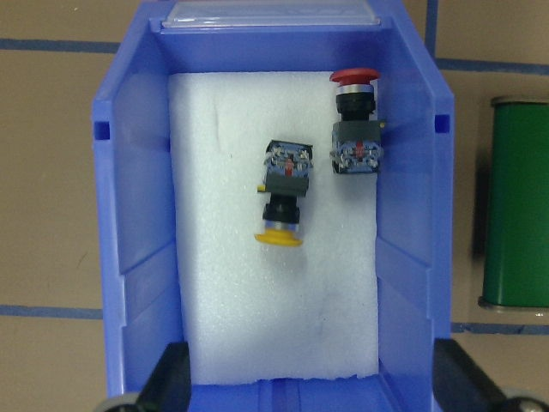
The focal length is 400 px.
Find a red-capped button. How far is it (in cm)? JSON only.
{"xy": [361, 75], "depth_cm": 30.1}
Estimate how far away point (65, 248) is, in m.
0.35
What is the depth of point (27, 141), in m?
0.34
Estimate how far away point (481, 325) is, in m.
0.35
